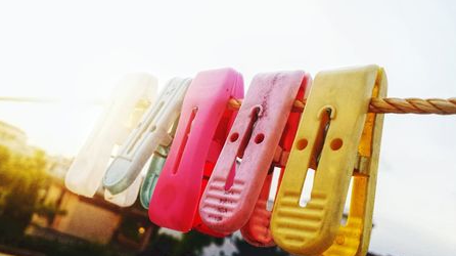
1. Does the pink clothespin near (253, 153) or the white clothespin near (146, 137) sit farther from the camera?
the white clothespin
2. I want to know how far the yellow clothespin near (334, 168) is from the camera. Report lengths in cm.
20.4 cm
3. The white clothespin near (146, 137) length, in cm?
6.9 cm
